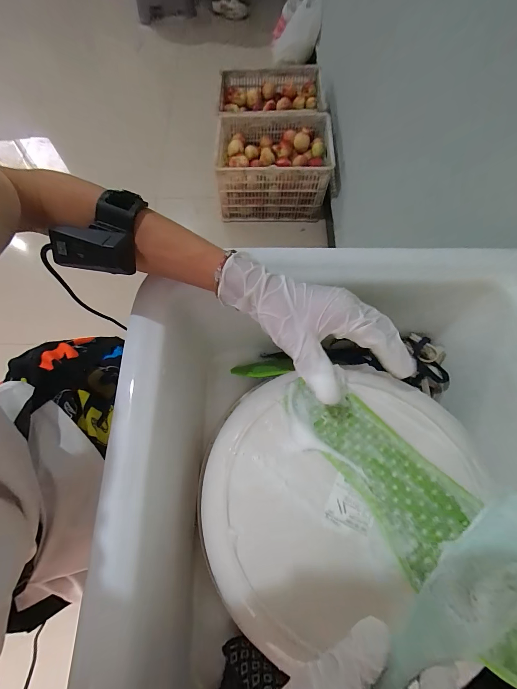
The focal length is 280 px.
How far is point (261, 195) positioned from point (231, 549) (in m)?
1.342

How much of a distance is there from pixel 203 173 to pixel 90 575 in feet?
4.943

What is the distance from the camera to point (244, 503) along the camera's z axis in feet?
0.837

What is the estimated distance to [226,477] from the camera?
268mm

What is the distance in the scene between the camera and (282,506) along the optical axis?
0.252 m

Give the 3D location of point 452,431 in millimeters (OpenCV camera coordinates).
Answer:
(176, 82, 271)

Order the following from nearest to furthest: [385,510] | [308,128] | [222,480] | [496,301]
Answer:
1. [385,510]
2. [222,480]
3. [496,301]
4. [308,128]

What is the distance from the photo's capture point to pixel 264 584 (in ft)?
0.724

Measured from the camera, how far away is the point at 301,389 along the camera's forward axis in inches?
11.49

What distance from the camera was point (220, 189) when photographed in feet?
4.273

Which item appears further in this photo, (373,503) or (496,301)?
(496,301)

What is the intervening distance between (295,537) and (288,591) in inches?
1.49

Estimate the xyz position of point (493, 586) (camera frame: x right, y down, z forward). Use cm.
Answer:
(14.0, 14.7, 17.3)

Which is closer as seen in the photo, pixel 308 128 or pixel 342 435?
pixel 342 435

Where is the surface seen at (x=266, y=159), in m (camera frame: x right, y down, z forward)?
(0.026, -0.788, 1.285)

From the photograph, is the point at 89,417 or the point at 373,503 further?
the point at 89,417

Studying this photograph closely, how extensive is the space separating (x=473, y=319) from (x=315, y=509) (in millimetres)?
294

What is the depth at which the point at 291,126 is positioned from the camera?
136.4 cm

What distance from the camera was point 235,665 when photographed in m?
0.282

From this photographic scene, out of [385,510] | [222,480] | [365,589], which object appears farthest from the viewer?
[222,480]

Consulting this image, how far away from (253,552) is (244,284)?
0.237m

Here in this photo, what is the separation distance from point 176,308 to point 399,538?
309 millimetres

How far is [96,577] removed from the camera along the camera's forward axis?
0.199 m
